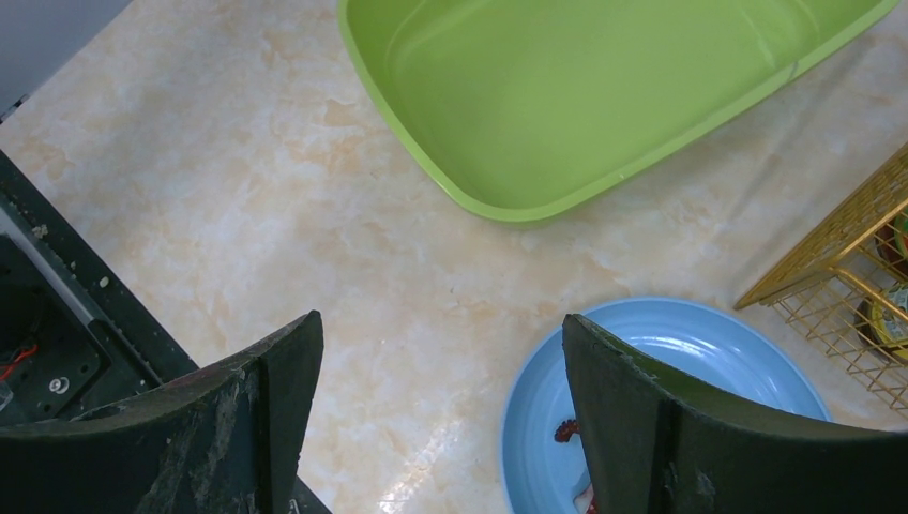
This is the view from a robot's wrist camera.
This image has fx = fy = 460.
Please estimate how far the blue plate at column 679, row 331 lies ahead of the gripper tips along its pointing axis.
Approx. 8.4 cm.
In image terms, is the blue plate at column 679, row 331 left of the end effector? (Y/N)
N
